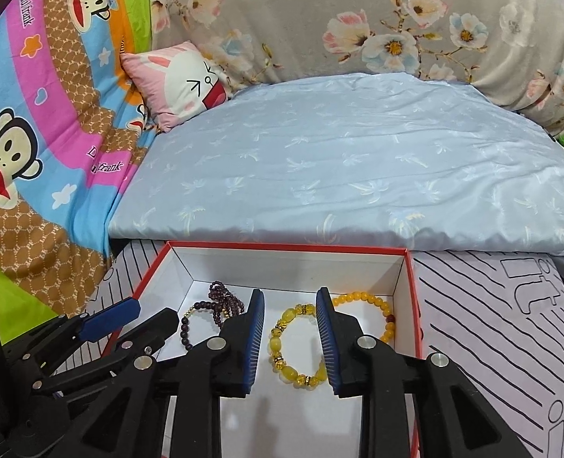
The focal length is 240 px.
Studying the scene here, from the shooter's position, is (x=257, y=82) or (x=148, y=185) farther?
(x=257, y=82)

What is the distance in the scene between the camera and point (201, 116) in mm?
725

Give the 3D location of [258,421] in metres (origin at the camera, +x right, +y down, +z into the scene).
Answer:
(-0.020, 0.151, 0.149)

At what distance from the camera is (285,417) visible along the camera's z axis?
0.149 metres

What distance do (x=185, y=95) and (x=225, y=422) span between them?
34.23 inches

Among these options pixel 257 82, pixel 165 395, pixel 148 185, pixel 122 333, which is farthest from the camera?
pixel 257 82

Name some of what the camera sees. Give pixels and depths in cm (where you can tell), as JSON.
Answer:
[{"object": "cartoon monkey blanket", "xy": [30, 129]}, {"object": "chunky yellow bracelet", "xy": [287, 346]}, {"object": "bed", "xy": [346, 161], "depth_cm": 34.7}, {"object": "pink rabbit cushion", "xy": [177, 82], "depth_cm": 66.3}]

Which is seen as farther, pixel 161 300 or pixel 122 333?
pixel 161 300

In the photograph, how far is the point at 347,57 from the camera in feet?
2.399

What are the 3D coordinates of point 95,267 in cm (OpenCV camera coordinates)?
(-31.8, 6.2, 32.4)

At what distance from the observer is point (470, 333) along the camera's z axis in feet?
0.518

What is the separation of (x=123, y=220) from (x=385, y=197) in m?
0.388

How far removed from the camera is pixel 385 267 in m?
0.190

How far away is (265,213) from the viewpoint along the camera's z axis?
11.19 inches

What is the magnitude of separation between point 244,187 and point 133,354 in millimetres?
269

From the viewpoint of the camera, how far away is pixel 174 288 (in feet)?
0.793

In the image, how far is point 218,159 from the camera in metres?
0.424

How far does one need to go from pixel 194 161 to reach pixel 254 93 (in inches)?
20.85
